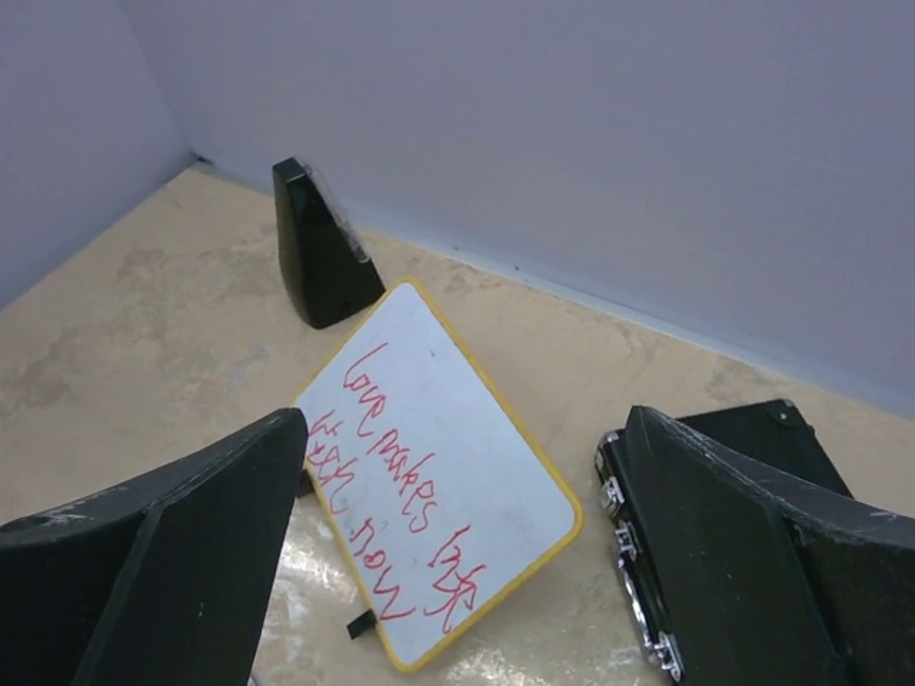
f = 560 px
**Question:** From fingertips to the whiteboard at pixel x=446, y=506, what's the distance?
(A) 779 millimeters
(B) 513 millimeters
(C) 338 millimeters
(D) 222 millimeters
**Answer:** C

